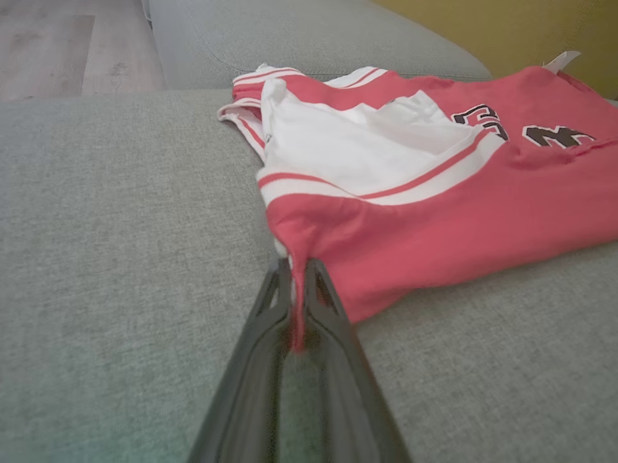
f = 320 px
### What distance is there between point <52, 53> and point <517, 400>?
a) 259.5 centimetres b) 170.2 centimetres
b) 170.2 centimetres

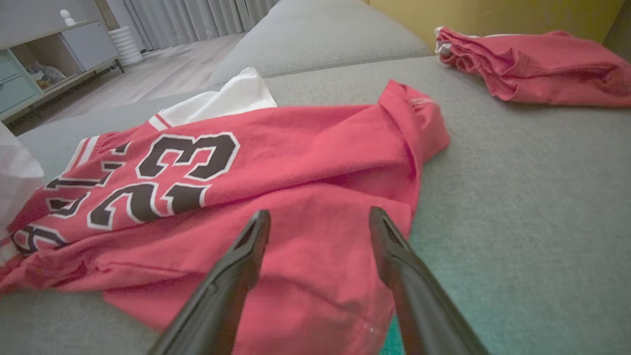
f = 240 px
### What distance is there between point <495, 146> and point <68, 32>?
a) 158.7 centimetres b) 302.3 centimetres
b) 302.3 centimetres

